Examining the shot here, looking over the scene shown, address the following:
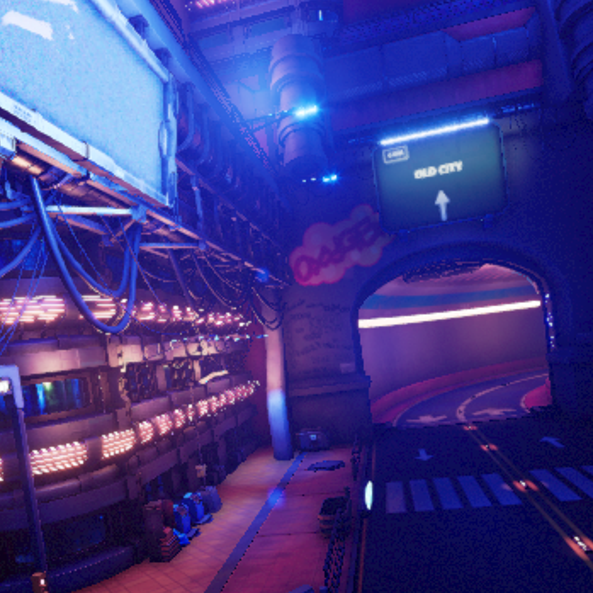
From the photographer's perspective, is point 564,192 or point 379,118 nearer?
point 564,192

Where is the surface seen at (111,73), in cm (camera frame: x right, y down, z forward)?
(-359, -417, 1095)

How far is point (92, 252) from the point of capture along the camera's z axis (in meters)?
19.3

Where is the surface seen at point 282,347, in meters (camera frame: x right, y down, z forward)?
(-0.95, 3.47, 34.76)

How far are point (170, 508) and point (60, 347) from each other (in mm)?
6896

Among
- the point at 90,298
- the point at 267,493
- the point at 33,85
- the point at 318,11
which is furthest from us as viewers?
the point at 318,11

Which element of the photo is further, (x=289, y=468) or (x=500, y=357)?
(x=500, y=357)

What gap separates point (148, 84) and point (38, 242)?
8.00m

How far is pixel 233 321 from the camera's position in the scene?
3423 cm

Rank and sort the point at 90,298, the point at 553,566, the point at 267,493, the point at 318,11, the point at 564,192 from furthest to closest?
the point at 318,11, the point at 564,192, the point at 267,493, the point at 90,298, the point at 553,566

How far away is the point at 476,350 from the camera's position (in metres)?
66.8

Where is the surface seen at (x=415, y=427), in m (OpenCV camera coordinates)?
(8.42, 9.55, 38.39)

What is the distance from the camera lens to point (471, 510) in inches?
779

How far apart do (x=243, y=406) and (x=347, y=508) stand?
18946 millimetres

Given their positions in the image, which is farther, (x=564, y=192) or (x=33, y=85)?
(x=564, y=192)

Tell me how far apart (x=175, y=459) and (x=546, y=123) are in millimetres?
28956

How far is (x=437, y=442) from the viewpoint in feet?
107

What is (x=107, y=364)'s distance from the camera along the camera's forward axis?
18.3m

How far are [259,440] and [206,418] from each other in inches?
403

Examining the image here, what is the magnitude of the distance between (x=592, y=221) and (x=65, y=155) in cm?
3241

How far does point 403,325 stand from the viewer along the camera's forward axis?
57739mm

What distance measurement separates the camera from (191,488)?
2563 cm

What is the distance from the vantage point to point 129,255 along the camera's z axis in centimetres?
1524
